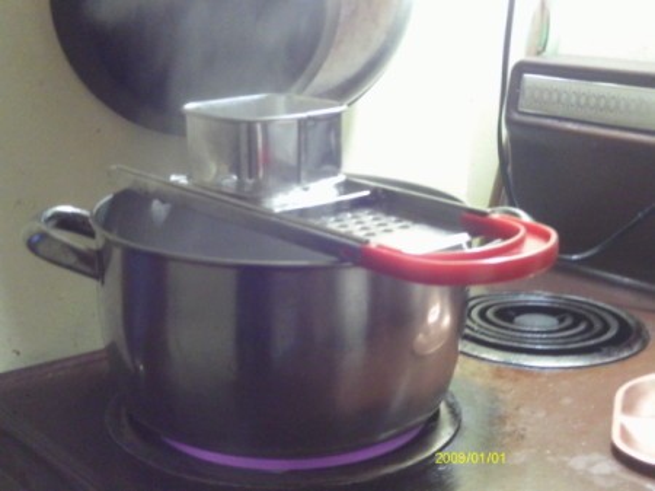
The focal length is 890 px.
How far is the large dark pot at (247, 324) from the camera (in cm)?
51.2
